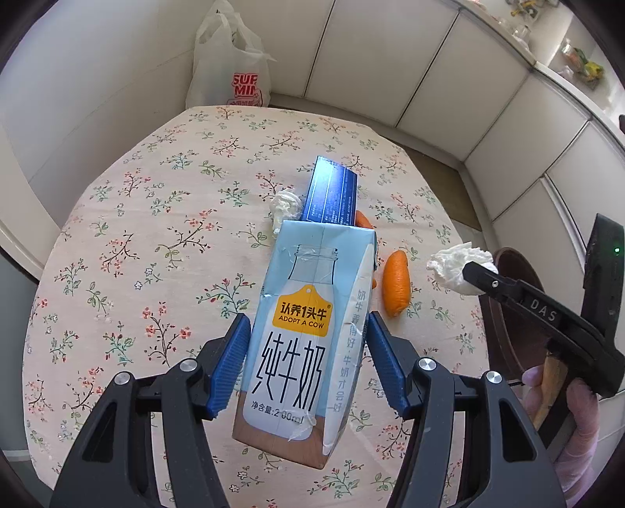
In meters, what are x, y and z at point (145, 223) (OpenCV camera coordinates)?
(-0.190, -0.041, 0.233)

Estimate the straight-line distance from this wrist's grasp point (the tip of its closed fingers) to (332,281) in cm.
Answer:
3.6

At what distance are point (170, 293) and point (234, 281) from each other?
67 mm

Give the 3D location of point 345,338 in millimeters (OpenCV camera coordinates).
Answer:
(16, 34, 96)

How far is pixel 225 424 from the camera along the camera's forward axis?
16.4cm

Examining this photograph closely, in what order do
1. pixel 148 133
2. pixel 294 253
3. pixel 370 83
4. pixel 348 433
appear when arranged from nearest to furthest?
pixel 294 253
pixel 348 433
pixel 148 133
pixel 370 83

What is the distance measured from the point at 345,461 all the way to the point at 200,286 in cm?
22.4

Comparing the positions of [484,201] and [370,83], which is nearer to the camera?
[370,83]

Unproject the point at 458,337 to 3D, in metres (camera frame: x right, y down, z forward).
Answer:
(0.200, 0.104, 0.261)

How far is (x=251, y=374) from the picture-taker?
9.5 centimetres

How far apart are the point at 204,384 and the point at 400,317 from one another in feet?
0.770

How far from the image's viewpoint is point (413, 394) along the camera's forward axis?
63 mm

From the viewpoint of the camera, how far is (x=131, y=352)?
0.168m

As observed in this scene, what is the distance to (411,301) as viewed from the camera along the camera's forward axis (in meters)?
0.269

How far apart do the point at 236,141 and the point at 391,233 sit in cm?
27.1

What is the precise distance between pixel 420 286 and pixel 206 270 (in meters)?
0.254

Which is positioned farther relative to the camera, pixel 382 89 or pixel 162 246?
pixel 382 89

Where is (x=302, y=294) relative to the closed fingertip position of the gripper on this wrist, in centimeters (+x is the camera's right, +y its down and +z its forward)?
(-0.2, -1.9, -2.4)

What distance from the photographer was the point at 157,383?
0.067m

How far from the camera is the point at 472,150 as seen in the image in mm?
868

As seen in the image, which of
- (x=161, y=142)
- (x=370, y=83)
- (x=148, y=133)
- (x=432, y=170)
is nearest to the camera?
(x=161, y=142)

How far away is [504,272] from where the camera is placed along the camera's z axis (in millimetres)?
388

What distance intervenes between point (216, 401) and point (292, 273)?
2.59 inches

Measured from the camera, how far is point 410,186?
382mm

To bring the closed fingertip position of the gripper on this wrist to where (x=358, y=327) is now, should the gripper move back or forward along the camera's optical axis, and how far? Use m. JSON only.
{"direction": "back", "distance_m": 0.031}

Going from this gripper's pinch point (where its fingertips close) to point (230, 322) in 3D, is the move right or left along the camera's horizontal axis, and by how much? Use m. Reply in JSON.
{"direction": "left", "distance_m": 0.072}

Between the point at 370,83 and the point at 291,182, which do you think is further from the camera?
the point at 370,83
